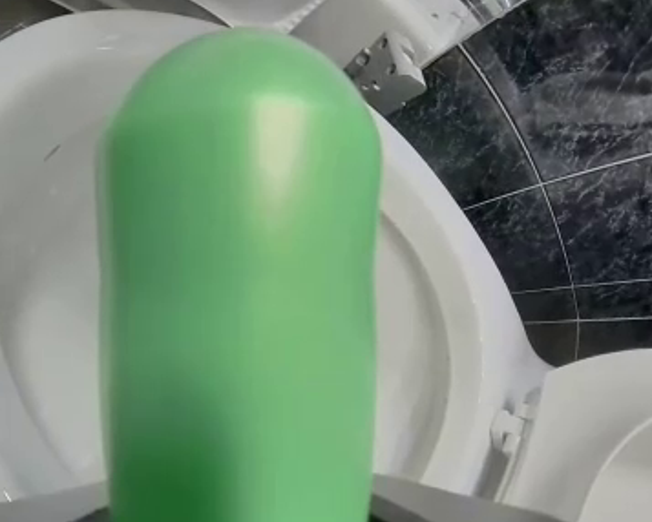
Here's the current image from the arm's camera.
what depth is the spot at (428,459) at
Use inches.
9

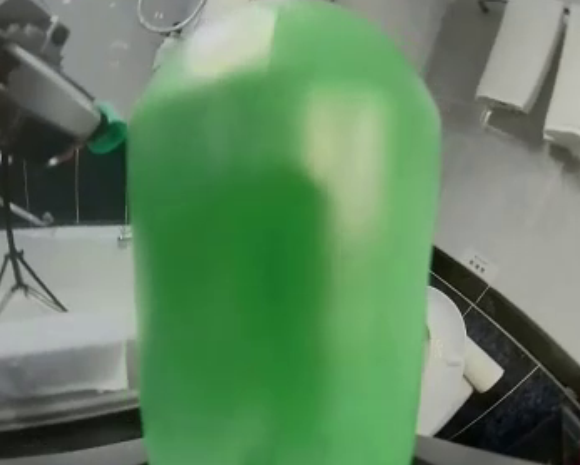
what depth is the spot at (498,285) at
Use inches.
20

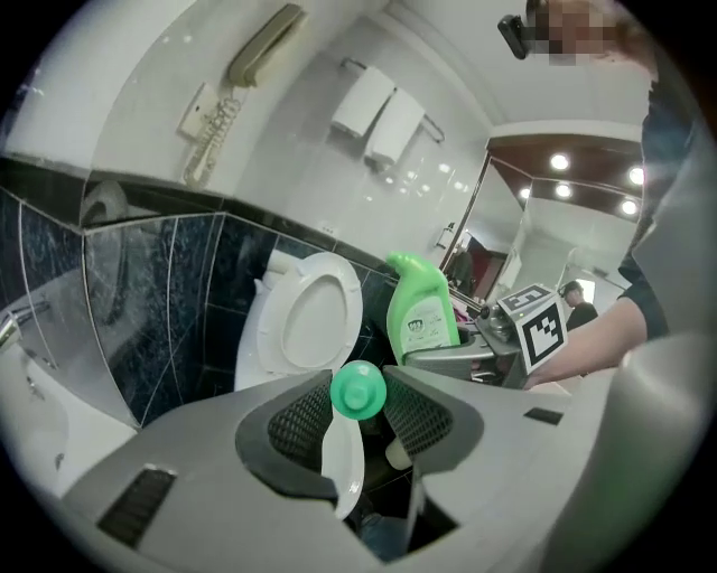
what depth is the spot at (383,151) at
Use inches.
22

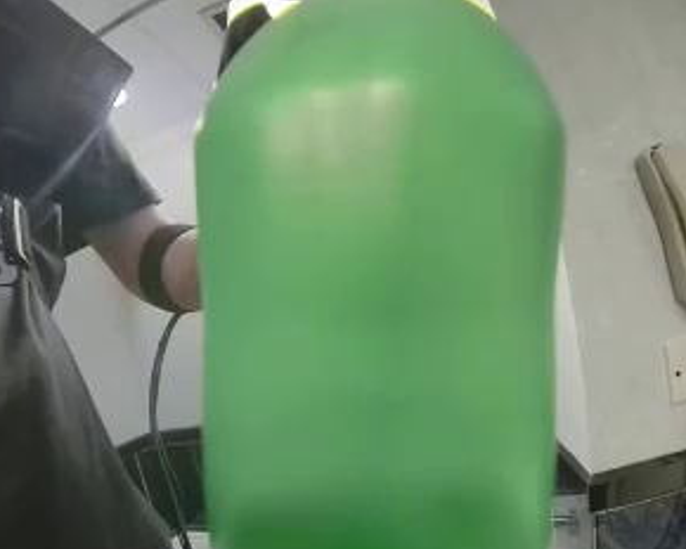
what depth is the green bottle at (382,398) at
Use inches.
2

